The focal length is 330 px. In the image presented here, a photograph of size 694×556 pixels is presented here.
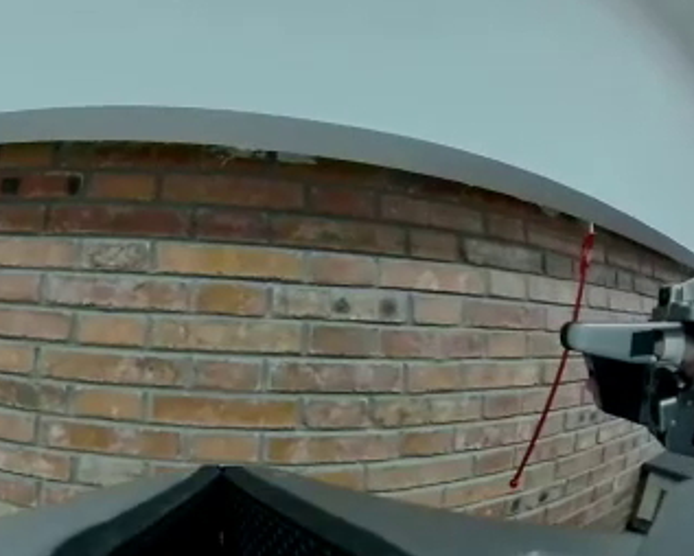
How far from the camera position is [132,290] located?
0.41 metres

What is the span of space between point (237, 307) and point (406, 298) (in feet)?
0.94

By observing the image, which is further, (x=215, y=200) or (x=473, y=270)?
(x=473, y=270)

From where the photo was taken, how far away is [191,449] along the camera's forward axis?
1.369ft

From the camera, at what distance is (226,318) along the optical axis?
466mm

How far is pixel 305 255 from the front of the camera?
530 millimetres

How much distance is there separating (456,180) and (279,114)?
1.145ft

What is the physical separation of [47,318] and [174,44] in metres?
0.44

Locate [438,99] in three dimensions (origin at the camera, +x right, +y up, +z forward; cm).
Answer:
(15.1, 26.4, 50.3)

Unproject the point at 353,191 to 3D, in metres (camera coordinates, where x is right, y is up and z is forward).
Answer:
(0.015, 0.146, 0.579)

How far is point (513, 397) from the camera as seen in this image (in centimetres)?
68.3

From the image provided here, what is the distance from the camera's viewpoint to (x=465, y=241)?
66.6 centimetres

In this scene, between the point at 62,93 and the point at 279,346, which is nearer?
the point at 62,93

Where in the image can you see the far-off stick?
(554, 392)

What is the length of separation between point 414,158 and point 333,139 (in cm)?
13.8

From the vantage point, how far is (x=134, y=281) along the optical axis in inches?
16.29

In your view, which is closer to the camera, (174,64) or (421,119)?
(174,64)

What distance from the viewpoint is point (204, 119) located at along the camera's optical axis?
378 millimetres
